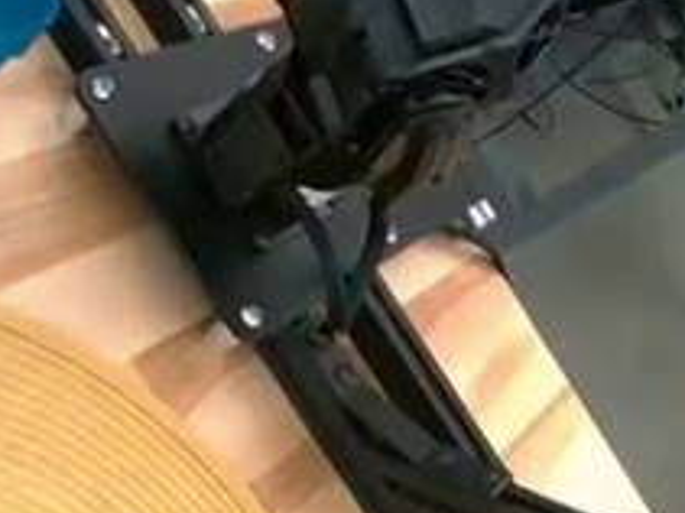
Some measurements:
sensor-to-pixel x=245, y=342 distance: 1.4 ft.
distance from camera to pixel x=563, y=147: 7.1 ft.
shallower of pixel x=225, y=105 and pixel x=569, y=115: Pixel x=225, y=105.
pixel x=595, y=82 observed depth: 8.0 ft.
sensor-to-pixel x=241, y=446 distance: 1.4 ft.
